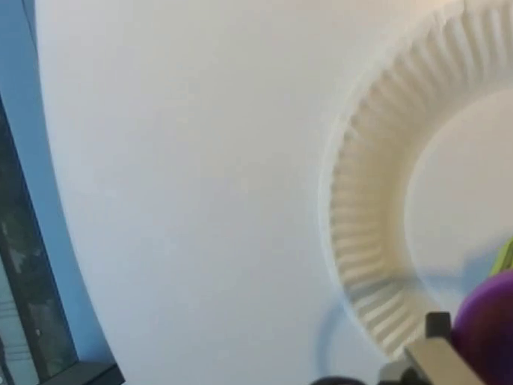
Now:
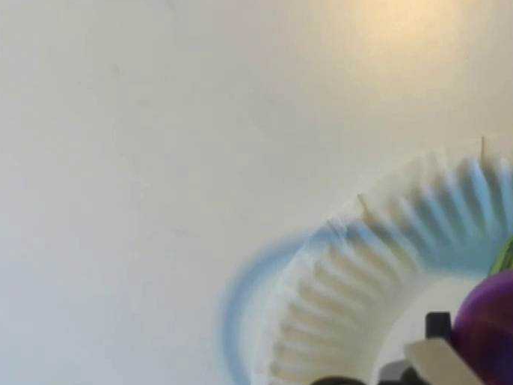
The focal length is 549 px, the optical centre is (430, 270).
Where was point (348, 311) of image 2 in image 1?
[421, 95]
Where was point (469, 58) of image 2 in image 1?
out of view
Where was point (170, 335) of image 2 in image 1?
[271, 84]
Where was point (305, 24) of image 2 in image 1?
out of view
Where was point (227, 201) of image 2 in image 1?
out of view
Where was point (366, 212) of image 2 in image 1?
[463, 15]
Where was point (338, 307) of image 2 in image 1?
[415, 88]
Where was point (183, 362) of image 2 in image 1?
[274, 109]
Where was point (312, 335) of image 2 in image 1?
[389, 105]
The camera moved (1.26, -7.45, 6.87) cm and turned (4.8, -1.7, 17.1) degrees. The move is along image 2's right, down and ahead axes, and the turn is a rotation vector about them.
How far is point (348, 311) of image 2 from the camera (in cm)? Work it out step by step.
Match in image 1: (421, 95)
Lens distortion: small
With the camera's turn undone = (421, 95) rotated by (-4.8, 1.7, -17.1) degrees = (394, 152)
Shift in y = 152 - 311 = -159 px
Pixels from centre = 152 - 270 = -118 px
Depth = (focal length * move down - pixels from centre * move ahead) / shift = (549 * (-7.45) - (-118) * 6.87) / (-159) = (-4090.05 - (-810.66)) / (-159) = -3279.39 / (-159) = 20.6 cm
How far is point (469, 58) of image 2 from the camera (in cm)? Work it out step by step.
Match in image 1: out of view, so can't triangulate
Estimated depth ~ 18.4 cm
